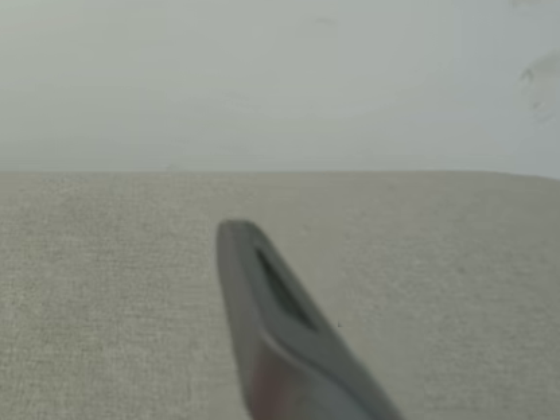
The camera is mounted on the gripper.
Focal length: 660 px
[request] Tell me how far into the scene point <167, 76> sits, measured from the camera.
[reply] 0.659 metres
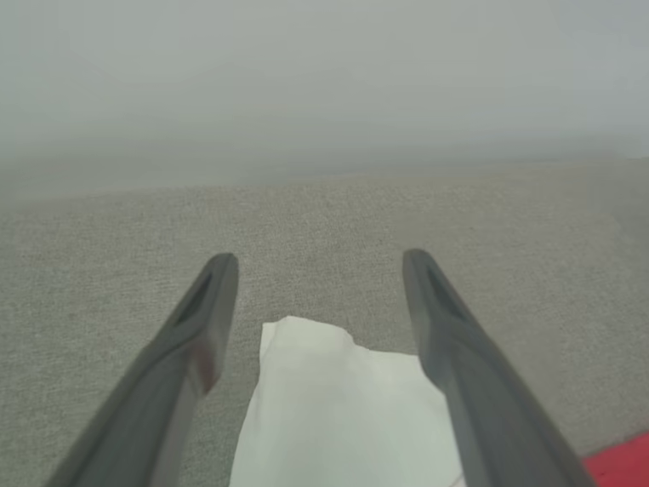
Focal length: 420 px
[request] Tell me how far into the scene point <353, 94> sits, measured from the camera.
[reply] 0.448 metres
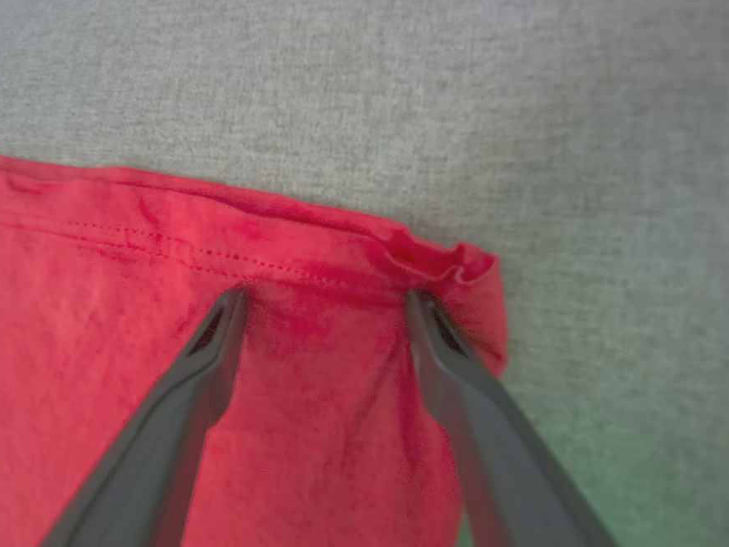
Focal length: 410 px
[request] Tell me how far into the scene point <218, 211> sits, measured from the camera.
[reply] 0.103 metres
